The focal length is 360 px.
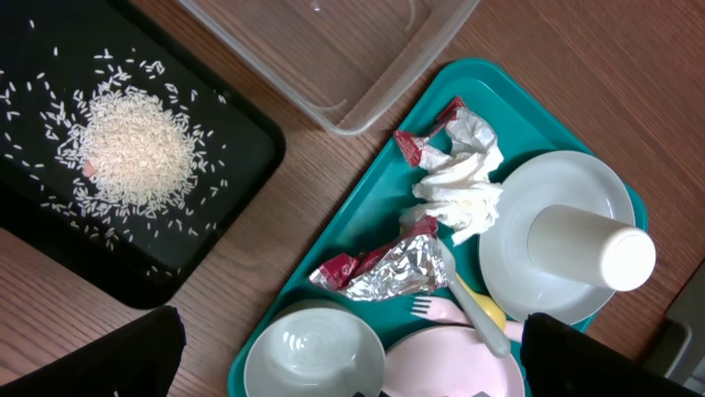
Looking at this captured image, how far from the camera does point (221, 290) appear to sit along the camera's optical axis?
0.332m

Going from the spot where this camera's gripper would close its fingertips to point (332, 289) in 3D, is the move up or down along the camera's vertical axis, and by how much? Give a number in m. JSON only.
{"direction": "down", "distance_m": 0.045}

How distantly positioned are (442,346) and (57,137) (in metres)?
0.400

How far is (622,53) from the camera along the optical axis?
15.19 inches

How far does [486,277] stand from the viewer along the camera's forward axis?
1.187 feet

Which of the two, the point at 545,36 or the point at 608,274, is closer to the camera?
the point at 608,274

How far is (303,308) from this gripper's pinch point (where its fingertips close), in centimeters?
23.6

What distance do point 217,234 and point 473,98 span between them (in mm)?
277

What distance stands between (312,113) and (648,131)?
0.380m

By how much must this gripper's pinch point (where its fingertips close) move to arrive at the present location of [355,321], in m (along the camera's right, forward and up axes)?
(0.003, 0.251, -0.084)

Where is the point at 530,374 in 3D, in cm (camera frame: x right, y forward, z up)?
(4.6, 9.2, -4.5)

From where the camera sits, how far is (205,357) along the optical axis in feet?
1.100

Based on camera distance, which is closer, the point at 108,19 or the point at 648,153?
the point at 108,19

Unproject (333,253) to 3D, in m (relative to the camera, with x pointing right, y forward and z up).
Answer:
(-0.020, 0.346, -0.051)

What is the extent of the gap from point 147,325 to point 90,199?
0.283 meters

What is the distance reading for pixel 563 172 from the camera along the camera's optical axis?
0.375 metres

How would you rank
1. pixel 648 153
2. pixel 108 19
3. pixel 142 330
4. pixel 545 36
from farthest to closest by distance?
pixel 648 153
pixel 545 36
pixel 108 19
pixel 142 330

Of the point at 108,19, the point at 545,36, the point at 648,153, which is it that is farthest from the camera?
the point at 648,153

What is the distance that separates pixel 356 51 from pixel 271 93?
8.8cm

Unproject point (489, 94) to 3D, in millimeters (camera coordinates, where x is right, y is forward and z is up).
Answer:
(136, 358, 106)

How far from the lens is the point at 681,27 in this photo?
39.6 cm

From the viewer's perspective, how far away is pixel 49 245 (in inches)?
11.36

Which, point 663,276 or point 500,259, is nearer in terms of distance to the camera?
point 500,259

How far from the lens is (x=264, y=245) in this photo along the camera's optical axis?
335 millimetres

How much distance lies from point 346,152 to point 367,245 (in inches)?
3.62

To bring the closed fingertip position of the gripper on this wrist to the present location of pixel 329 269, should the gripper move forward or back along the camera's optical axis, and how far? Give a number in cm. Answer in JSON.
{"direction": "forward", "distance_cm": 21.8}

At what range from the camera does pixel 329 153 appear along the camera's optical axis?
33.8 cm
